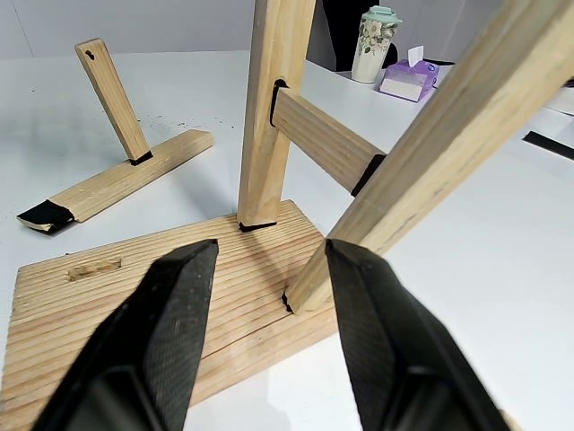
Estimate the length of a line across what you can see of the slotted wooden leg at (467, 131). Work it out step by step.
Actual size ≈ 2.8 cm
Opposite edges: (429, 102), (492, 151)
Apparent size = sqrt((492 - 429)^2 + (151 - 102)^2) = 80 px
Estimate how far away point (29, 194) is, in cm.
27.6
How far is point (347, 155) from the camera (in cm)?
14.0
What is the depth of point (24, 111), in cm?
40.1
